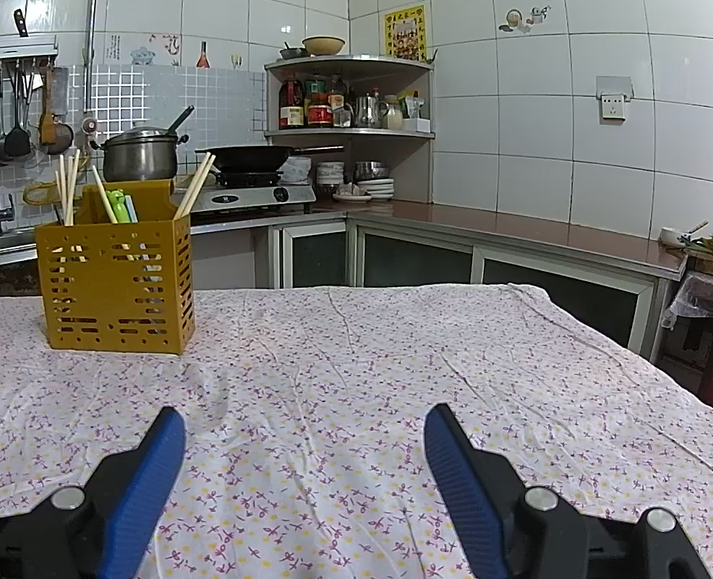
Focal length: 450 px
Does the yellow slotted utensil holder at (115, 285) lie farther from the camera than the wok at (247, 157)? No.
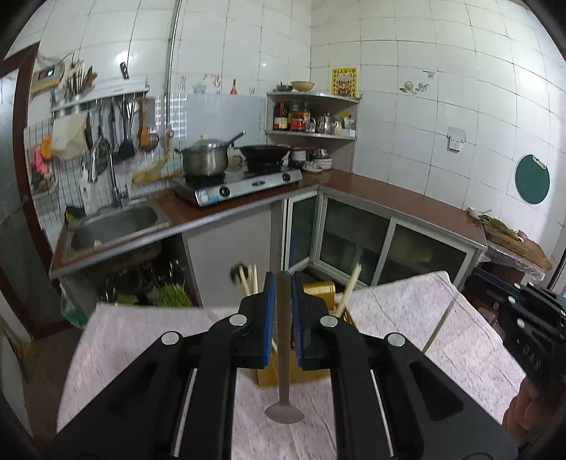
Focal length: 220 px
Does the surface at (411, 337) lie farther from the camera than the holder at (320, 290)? Yes.
